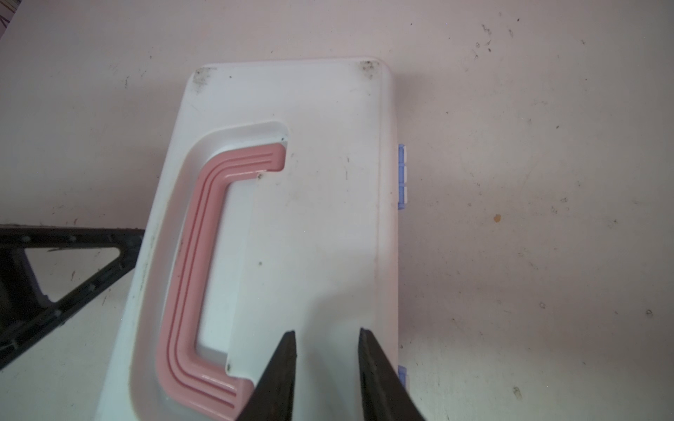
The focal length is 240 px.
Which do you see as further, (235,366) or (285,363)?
(235,366)

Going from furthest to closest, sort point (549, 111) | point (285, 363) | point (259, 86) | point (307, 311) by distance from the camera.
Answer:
point (549, 111) > point (259, 86) > point (307, 311) > point (285, 363)

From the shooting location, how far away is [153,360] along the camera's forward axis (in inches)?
4.52

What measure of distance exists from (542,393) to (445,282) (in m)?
0.10

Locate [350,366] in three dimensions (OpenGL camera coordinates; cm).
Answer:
(1.1, -6.1, -9.8)

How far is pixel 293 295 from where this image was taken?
0.358 feet

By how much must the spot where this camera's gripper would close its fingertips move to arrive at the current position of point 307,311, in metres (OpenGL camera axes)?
(-0.006, 0.007, -0.012)

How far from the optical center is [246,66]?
5.98 inches

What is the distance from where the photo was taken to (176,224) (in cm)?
13.4

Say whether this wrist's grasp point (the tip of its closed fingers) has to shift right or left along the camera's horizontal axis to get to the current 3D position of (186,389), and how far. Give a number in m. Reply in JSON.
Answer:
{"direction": "left", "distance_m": 0.062}

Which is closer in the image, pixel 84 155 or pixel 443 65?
pixel 443 65

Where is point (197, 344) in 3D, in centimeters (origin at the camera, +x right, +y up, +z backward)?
(-6.3, -6.3, -11.8)

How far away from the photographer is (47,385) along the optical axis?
0.24m

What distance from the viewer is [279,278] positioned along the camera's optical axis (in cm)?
11.2

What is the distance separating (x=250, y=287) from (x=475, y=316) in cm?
20.2

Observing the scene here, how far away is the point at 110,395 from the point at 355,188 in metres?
0.15

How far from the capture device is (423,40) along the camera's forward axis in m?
0.30

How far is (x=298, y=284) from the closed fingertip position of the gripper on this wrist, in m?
0.03

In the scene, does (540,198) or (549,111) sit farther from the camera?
(549,111)

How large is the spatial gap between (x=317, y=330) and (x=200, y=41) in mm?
424

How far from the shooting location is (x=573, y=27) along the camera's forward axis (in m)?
0.27

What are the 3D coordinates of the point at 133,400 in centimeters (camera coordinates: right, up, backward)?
(-8.7, -8.2, -10.8)

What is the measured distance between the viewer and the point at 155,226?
13.0 cm

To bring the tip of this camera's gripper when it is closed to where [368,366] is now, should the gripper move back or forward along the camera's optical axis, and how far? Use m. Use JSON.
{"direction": "back", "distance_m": 0.019}

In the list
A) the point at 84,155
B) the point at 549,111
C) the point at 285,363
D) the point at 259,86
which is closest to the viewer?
the point at 285,363

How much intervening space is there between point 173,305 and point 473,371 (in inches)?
9.16

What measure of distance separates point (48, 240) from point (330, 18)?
37.3 cm
